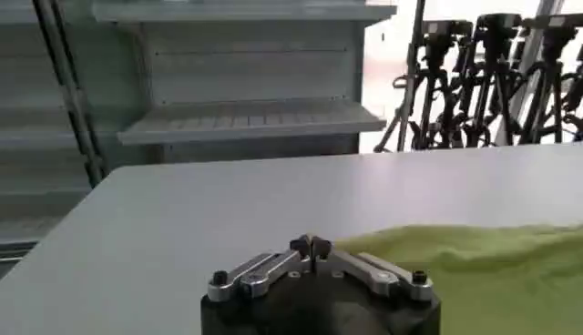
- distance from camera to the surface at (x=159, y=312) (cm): 27.3
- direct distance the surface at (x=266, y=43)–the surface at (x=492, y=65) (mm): 923
